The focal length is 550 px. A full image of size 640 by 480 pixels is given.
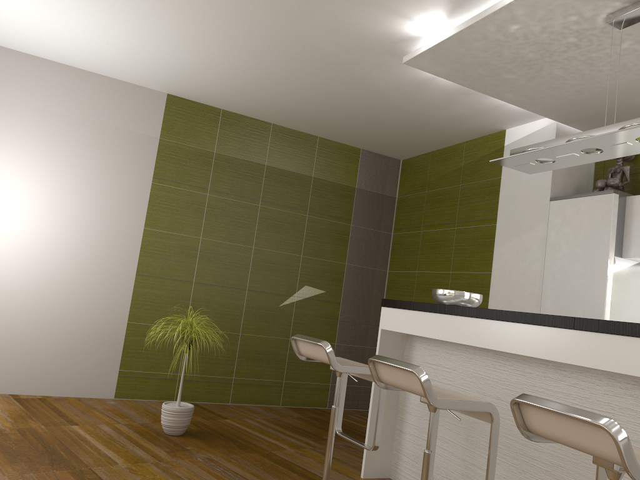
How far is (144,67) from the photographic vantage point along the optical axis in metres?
4.52

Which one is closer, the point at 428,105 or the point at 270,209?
the point at 428,105

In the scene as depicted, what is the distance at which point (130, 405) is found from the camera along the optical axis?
15.1 ft

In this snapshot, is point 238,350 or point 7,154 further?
point 238,350

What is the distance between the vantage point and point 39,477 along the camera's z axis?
2765mm

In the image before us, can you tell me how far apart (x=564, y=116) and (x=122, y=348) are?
13.3ft

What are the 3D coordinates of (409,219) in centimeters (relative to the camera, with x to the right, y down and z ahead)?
(95, -22, 587)

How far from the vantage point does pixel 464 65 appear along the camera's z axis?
11.6ft

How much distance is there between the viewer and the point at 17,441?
10.8 feet

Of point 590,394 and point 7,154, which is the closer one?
point 590,394

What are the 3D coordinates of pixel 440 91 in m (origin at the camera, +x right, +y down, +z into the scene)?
(0.91, -1.13, 4.20)

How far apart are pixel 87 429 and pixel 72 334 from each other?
114cm

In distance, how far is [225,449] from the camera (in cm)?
370

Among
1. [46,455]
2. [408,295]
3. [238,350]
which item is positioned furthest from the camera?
[408,295]

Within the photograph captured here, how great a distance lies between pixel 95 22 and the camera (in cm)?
384

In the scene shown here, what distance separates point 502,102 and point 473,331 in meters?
2.16

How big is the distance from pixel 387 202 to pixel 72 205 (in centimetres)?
318

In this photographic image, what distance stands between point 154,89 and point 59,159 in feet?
3.40

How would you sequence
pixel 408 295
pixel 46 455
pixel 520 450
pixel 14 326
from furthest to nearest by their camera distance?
pixel 408 295 → pixel 14 326 → pixel 46 455 → pixel 520 450

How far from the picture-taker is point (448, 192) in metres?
5.37

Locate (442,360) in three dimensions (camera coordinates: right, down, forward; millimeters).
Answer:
(735, 720, 3315)

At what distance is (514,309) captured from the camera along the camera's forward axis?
4.38 metres

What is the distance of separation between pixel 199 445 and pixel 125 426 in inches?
24.4
